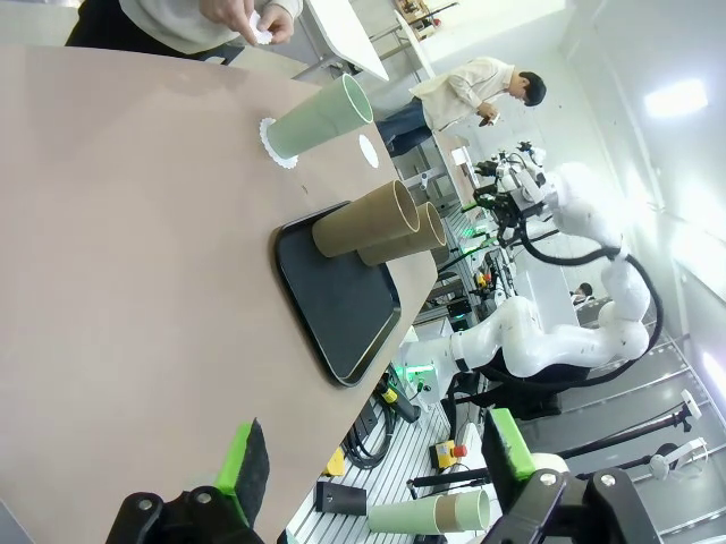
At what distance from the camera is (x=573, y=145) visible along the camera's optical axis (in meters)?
4.747

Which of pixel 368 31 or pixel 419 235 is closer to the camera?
pixel 419 235

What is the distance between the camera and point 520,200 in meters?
0.865

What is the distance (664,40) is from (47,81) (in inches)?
134.80

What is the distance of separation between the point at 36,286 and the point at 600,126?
17.948 feet

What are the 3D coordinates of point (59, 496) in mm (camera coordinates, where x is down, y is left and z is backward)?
(168, 228, -215)

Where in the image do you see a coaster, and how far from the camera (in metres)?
(288, 161), 0.667 metres

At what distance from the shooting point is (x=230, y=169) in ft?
1.734

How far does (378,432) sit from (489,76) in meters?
2.329

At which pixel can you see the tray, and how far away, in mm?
(342, 299), 680 mm

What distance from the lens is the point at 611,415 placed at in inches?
134.45

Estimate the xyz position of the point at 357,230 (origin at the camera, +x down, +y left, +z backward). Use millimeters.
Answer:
(-66, 5, -618)

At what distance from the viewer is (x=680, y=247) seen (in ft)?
10.398

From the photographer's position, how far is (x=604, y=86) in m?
3.573

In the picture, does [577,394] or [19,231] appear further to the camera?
[577,394]

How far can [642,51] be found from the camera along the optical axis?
7.915 feet

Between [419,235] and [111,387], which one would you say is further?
[419,235]

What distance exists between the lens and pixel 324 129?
60.7cm

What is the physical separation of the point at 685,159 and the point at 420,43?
2786 mm
